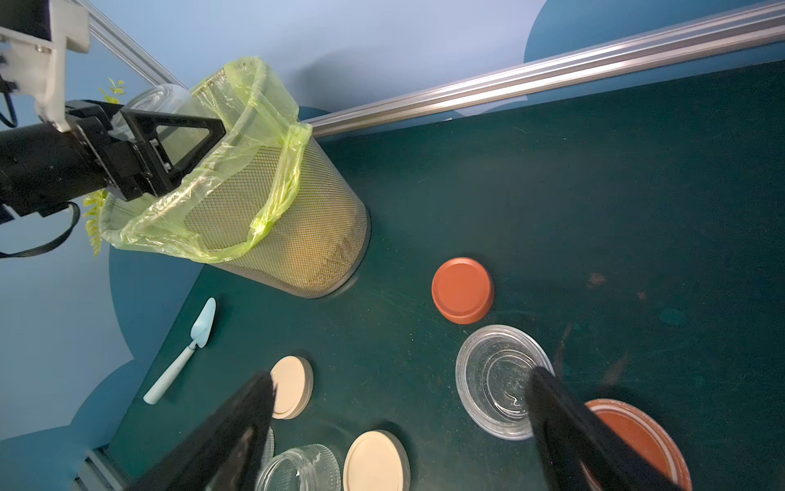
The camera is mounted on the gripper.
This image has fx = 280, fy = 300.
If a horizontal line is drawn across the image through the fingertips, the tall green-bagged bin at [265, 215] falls above it.
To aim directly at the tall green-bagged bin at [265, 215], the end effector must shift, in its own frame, down.
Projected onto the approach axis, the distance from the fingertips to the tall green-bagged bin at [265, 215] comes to 22.6 cm.
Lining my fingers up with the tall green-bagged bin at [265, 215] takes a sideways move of 14.8 cm left.
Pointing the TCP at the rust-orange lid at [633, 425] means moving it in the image down.
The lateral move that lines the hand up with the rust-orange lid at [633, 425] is 22.2 cm right.
